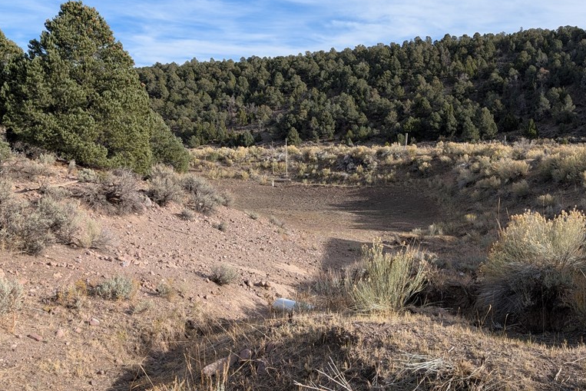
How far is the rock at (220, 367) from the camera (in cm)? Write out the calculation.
Edges: (202, 375), (239, 357)
True span ≈ 39.9 cm
Span in pixels = sqrt((239 - 202)^2 + (375 - 357)^2) = 41 px
Focal length ≈ 460 px
Distance = focal length * true span / span in pixels = 460 * 39.9 / 41 = 447.7 cm
